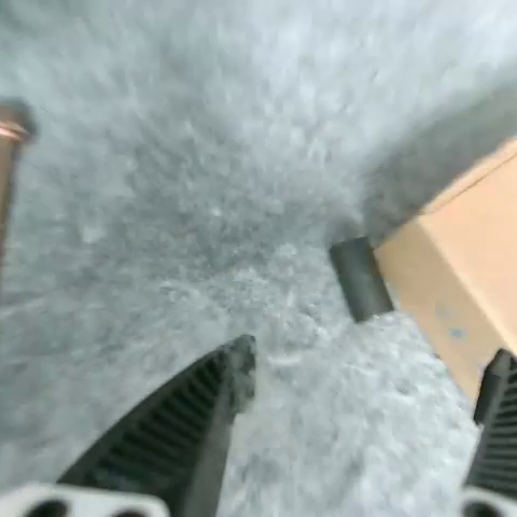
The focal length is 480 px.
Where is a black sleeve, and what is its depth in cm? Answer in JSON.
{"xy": [360, 279], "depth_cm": 20.2}
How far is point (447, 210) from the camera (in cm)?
23.4
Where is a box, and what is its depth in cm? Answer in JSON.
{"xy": [495, 260], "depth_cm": 23.3}
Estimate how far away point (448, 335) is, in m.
0.200
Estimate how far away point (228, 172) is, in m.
0.214
